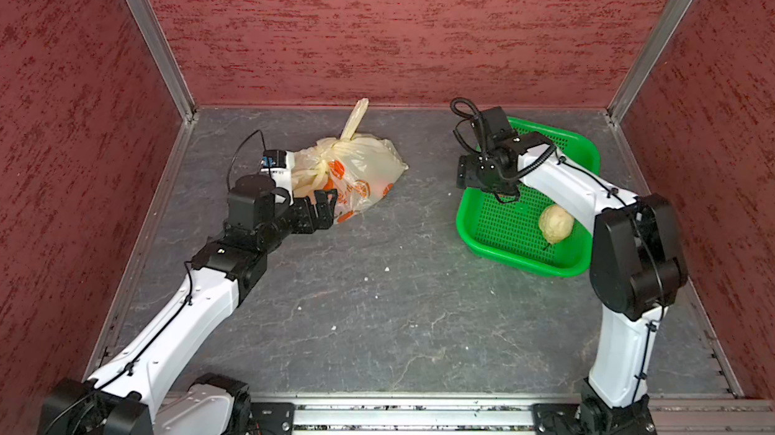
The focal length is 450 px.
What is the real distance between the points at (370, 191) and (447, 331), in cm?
33.0
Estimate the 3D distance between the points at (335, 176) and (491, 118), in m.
0.36
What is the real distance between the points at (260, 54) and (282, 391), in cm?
76.1
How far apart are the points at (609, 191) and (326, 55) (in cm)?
76.4
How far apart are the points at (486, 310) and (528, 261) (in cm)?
13.1
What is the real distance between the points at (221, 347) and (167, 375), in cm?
41.3
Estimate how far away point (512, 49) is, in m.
1.12
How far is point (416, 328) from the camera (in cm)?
86.7
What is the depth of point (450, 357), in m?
0.83
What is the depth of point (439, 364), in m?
0.82
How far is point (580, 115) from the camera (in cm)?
124.5
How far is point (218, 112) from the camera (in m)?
1.24
